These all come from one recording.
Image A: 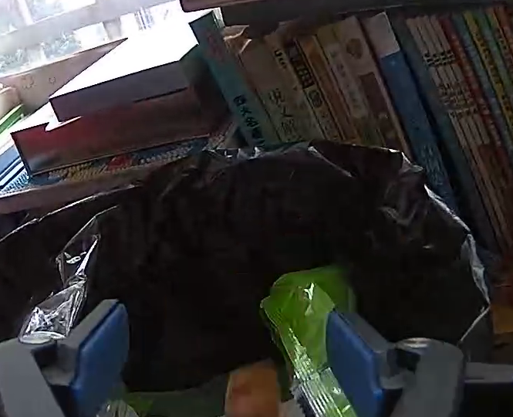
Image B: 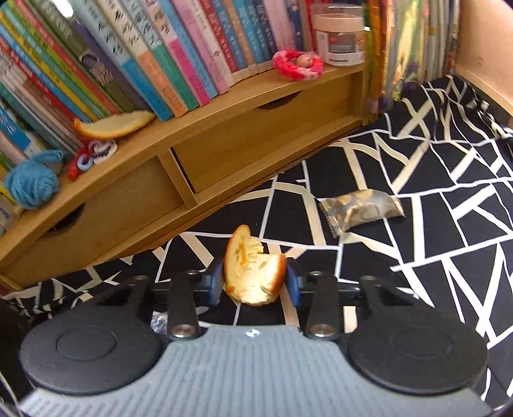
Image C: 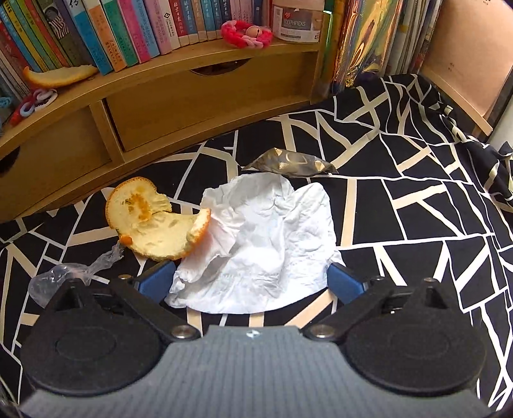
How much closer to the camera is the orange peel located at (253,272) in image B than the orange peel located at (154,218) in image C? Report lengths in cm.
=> 3.9cm.
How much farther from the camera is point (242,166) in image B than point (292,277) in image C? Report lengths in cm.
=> 10.1cm.
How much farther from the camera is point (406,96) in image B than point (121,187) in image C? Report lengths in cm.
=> 9.7cm.
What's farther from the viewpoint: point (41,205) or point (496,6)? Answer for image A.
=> Point (41,205).
